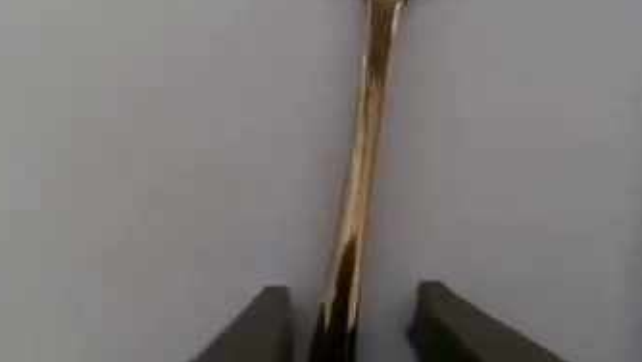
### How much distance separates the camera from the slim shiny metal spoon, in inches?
4.1 inches

